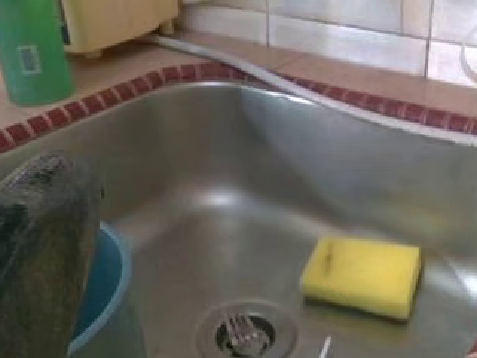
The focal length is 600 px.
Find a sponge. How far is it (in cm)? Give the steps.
Pixel: (370, 275)
Opposite edges: (309, 260), (415, 285)
Size in pixels = sqrt((415 - 309)**2 + (285 - 260)**2) = 109 px
Real size ~ 9.5 cm
Depth = focal length * real size / size in pixels = 600 * 9.5 / 109 = 52.3 cm
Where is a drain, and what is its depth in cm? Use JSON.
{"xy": [213, 342], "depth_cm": 50.5}
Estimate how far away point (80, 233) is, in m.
0.086
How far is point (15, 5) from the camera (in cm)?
51.4
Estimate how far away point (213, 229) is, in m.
0.636
